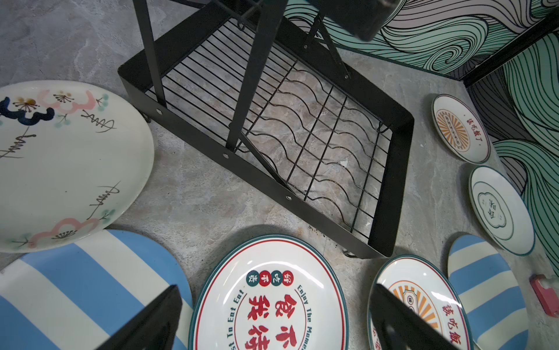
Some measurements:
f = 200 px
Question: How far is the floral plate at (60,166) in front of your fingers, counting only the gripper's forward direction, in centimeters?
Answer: 15.8 cm.

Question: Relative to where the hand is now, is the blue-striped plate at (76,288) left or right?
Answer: Left.

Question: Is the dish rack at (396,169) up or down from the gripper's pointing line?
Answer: Down.

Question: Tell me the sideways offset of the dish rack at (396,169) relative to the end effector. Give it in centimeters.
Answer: Right by 21.8 cm.

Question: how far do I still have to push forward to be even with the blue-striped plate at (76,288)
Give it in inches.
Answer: 3.1 in.

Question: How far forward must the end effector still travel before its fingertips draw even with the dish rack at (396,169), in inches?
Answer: 10.0 in.

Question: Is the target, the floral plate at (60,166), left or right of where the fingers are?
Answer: Left.

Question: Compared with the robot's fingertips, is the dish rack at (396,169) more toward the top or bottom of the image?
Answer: Top.

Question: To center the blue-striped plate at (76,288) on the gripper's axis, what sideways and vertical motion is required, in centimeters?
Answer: Left by 21.0 cm, then down by 10.1 cm.

